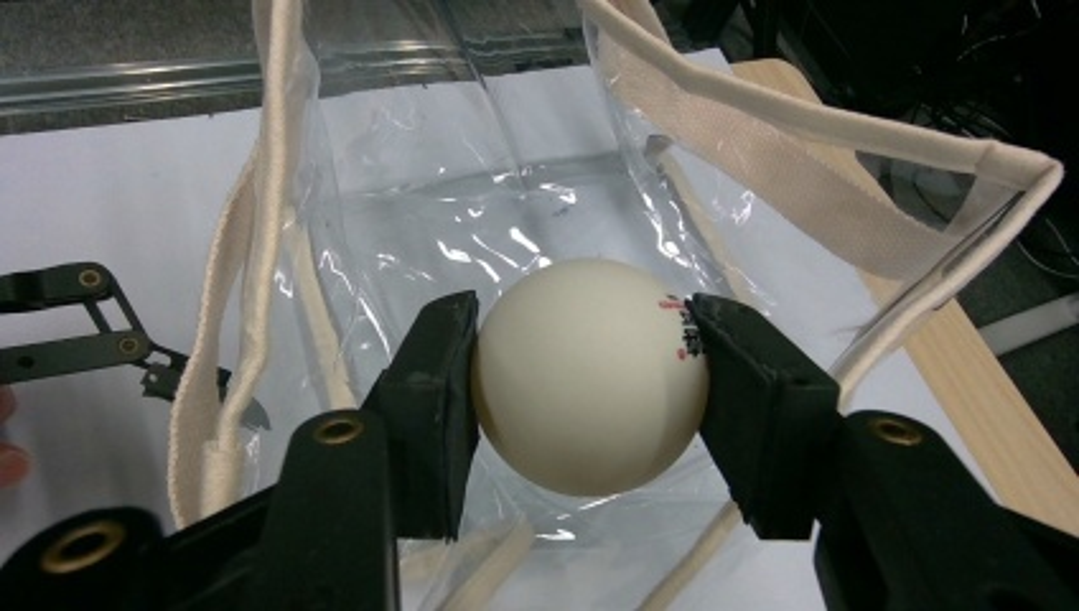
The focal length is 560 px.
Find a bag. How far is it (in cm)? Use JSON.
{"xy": [438, 176], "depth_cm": 33.4}
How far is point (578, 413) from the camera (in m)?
0.081
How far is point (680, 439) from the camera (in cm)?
8.5
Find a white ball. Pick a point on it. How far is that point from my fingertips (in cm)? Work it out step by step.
Where the fingertips would meet: at (582, 337), depth ≈ 11.2 cm
White ball: at (589, 375), depth ≈ 8.2 cm
Forward = object depth - fingertip depth = 8.2 - 11.2 = -3.0 cm
Right of the fingertips ≈ -0.1 cm
Down from the fingertips ≈ 0.4 cm
Straight-line distance = √(forward² + right² + down²) = √((-3.0)² + (-0.1)² + 0.4²) = 3.0 cm
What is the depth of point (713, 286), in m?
0.349
